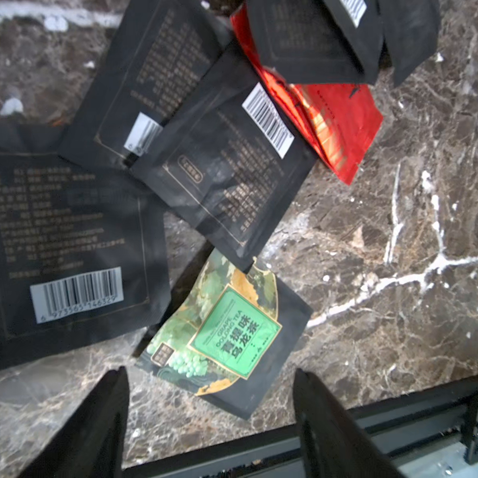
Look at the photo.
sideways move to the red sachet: Right by 63 mm.
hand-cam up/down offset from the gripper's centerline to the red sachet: Up by 76 mm.
